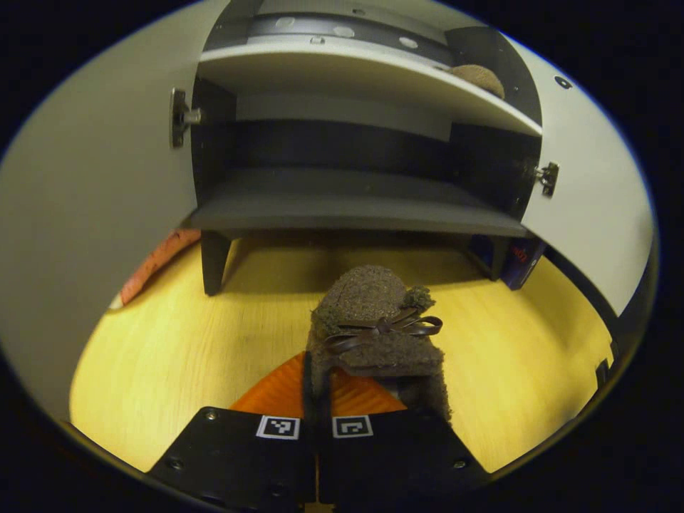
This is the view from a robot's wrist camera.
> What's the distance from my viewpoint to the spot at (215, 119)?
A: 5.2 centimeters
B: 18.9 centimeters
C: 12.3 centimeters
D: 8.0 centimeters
B: 18.9 centimeters
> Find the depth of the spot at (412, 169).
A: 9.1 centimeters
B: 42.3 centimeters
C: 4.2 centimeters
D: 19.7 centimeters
B: 42.3 centimeters
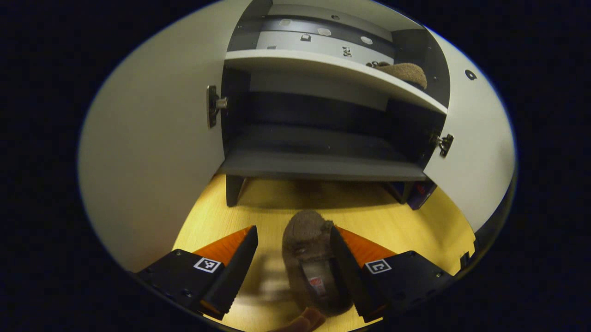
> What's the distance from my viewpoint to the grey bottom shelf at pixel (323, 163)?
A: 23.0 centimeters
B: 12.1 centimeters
A: 23.0 centimeters
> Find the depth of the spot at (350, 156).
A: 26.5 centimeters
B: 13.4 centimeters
A: 26.5 centimeters
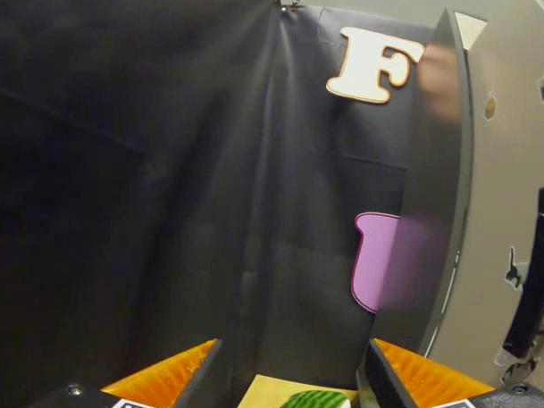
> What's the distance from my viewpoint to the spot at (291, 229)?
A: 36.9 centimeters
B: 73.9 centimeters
B: 73.9 centimeters
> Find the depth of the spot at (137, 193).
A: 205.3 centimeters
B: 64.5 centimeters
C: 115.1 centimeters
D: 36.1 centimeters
D: 36.1 centimeters
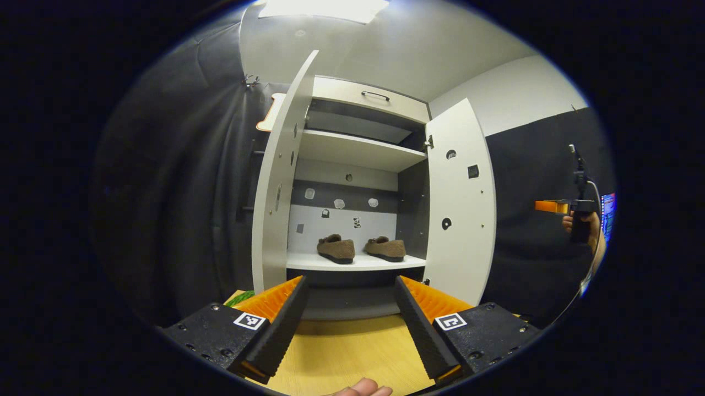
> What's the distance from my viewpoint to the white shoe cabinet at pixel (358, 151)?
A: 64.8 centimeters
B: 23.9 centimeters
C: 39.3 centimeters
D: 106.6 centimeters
A: 64.8 centimeters
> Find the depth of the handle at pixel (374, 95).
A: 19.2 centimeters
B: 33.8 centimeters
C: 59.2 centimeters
C: 59.2 centimeters
